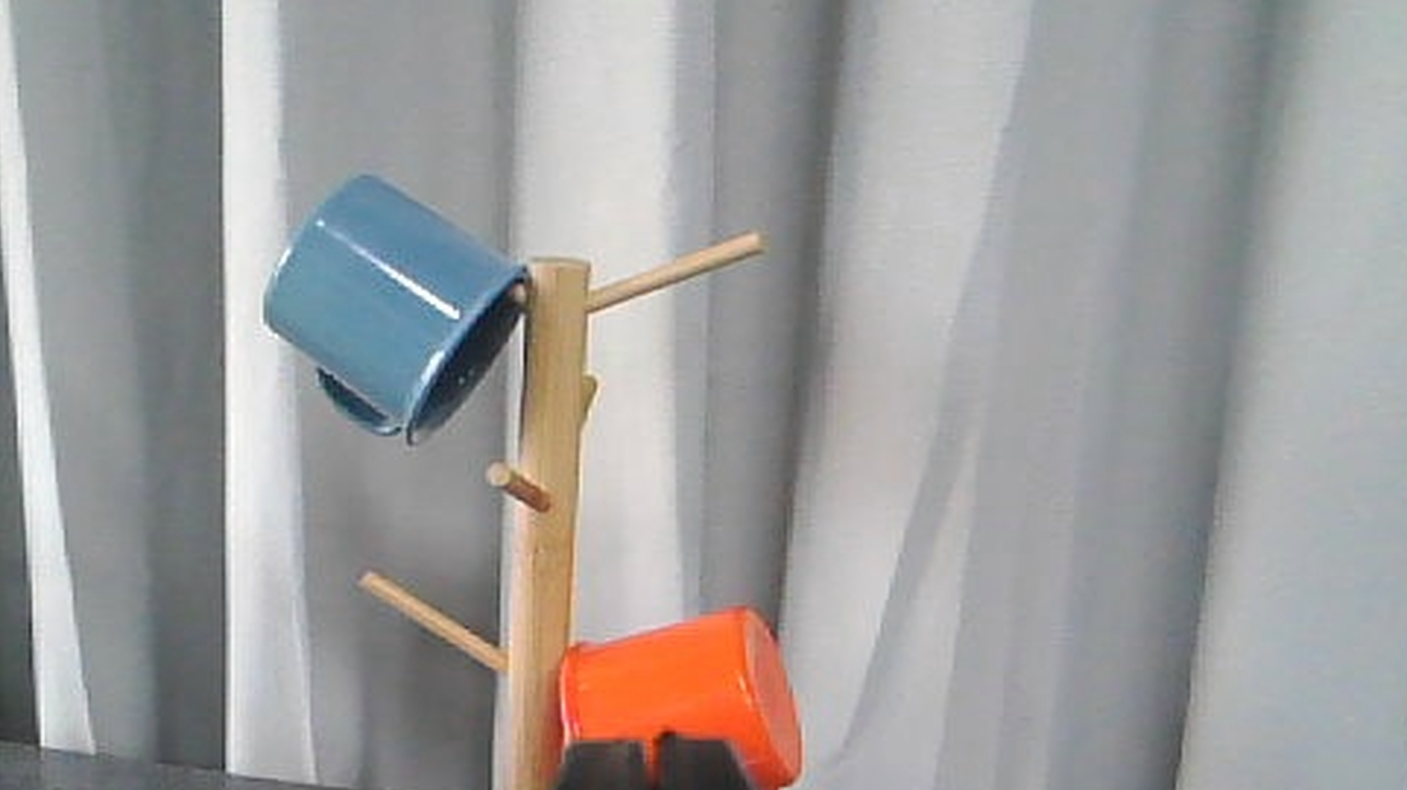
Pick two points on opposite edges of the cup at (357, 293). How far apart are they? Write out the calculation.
Actual span ≈ 7.9 cm
Edges: (286, 250), (484, 370)
Apparent span = √((484 - 286)² + (370 - 250)²) = 232 px
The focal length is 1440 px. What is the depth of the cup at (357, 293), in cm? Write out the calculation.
Distance = focal length × actual span / apparent span = 1440 × 7.9 / 232 = 49.0 cm
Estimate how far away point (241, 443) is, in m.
0.671
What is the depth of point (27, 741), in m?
0.751
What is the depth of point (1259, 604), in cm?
60.6
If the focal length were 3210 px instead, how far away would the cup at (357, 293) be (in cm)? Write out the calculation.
Distance = focal length × actual span / apparent span = 3210 × 7.9 / 232 = 109.3 cm
